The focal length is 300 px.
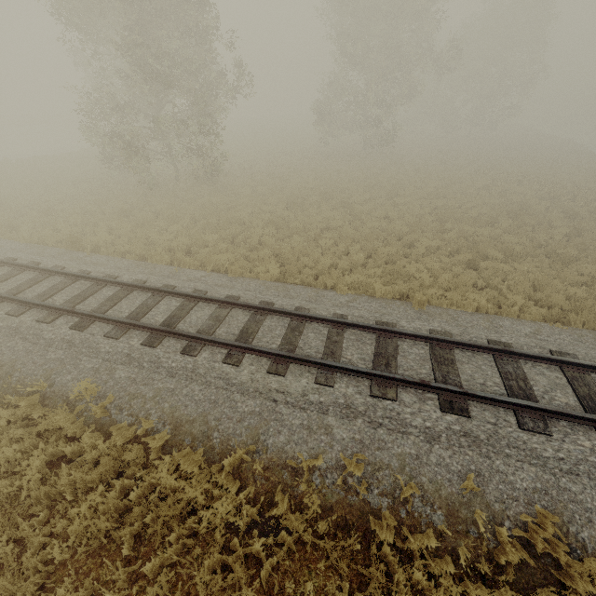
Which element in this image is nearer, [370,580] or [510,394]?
[370,580]

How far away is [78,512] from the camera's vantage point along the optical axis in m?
4.62

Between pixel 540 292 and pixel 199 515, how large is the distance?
457 inches

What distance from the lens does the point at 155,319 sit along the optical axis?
806 cm

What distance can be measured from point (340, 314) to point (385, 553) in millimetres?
5085

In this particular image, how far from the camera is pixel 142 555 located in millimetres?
4570

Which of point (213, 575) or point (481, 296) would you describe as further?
point (481, 296)

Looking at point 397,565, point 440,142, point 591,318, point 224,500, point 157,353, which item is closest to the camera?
point 397,565

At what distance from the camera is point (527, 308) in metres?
9.65

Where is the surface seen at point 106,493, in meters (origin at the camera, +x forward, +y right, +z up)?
(4.76, -3.06, -3.12)

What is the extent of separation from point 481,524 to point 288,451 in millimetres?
3139

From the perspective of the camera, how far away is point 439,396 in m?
6.11

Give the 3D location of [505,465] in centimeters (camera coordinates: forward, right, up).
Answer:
(520, 362, -292)

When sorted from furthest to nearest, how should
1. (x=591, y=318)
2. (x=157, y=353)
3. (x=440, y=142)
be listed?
1. (x=440, y=142)
2. (x=591, y=318)
3. (x=157, y=353)

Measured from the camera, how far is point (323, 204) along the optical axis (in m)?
17.2

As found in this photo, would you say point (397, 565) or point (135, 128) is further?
point (135, 128)

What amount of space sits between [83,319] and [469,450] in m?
9.43

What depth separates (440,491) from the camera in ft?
16.1

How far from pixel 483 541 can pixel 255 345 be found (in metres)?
5.41

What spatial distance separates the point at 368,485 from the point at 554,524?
2.78 metres

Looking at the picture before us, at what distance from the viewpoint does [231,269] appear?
1027 cm

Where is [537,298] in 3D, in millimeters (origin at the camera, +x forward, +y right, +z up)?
(9930, 7990, -16)

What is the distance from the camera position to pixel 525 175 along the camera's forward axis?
2270 centimetres
